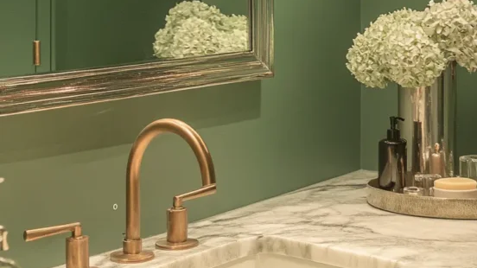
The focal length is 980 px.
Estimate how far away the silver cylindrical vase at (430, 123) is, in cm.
203.5
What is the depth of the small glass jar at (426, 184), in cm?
202.0
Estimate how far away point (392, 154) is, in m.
2.018
